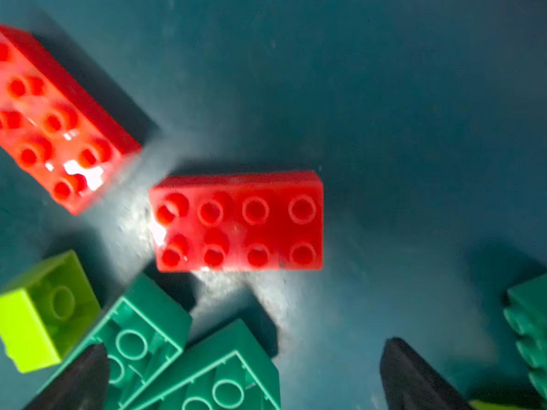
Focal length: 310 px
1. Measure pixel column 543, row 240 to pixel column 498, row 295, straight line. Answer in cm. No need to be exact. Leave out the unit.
3
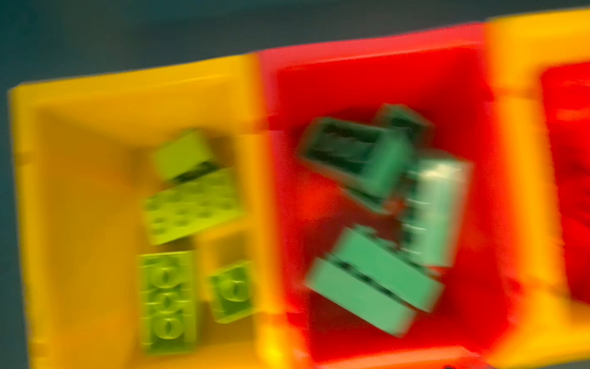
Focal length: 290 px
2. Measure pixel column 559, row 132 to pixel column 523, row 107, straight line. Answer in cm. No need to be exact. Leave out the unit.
6
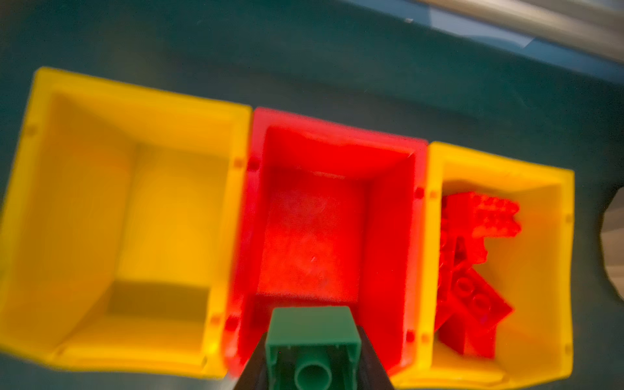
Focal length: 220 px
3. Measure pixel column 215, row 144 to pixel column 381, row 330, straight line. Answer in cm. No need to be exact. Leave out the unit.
18
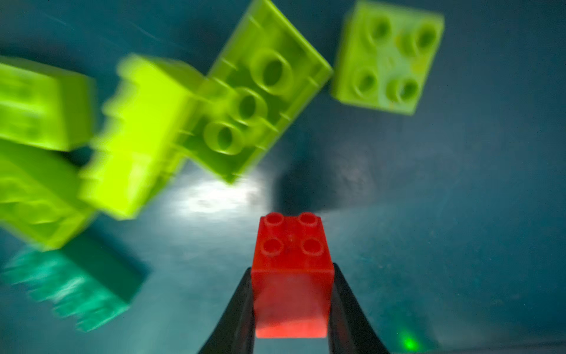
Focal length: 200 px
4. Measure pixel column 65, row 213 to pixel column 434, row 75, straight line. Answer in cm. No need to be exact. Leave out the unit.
20
